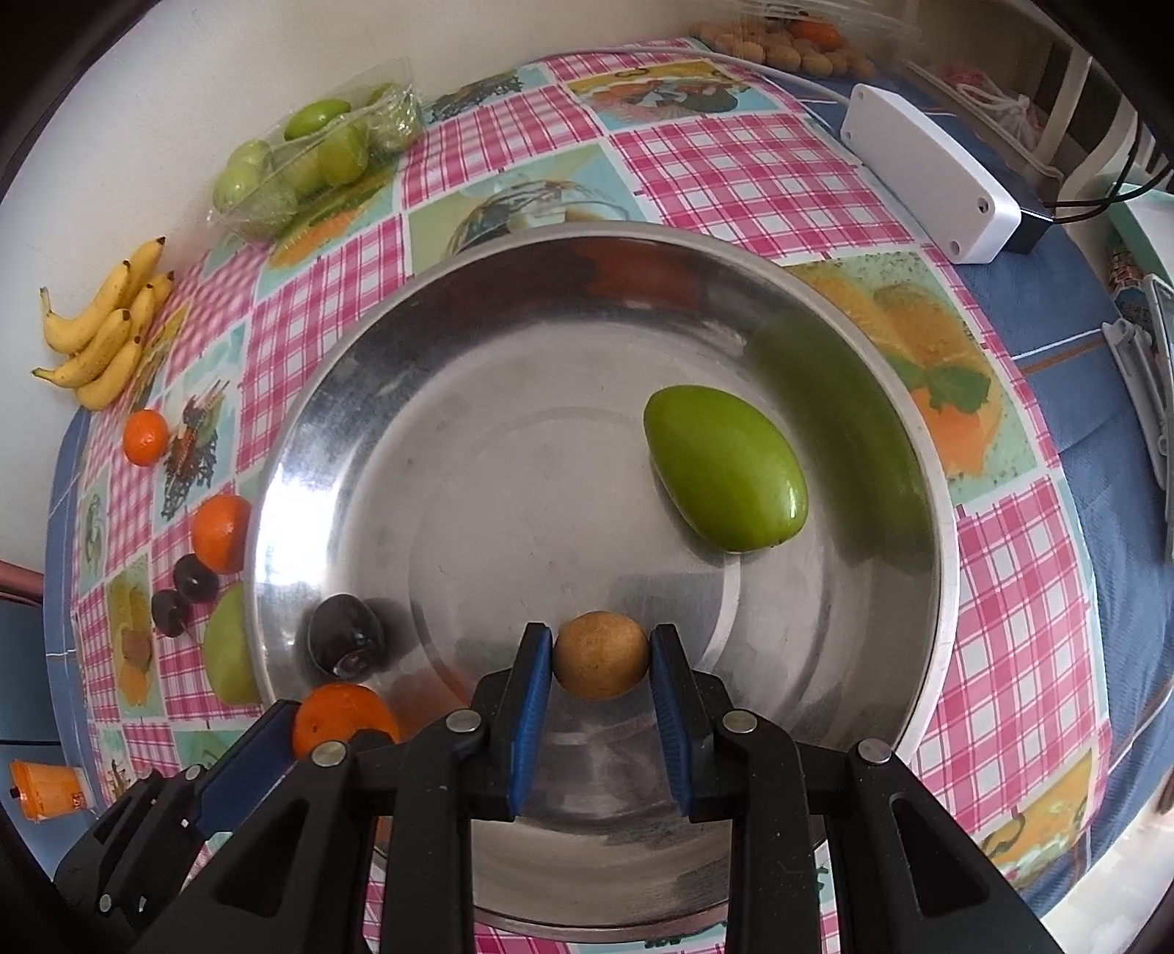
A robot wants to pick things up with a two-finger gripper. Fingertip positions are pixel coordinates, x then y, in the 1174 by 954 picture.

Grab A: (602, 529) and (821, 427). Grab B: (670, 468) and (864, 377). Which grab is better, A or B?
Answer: A

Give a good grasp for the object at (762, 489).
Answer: [[639, 520], [789, 434]]

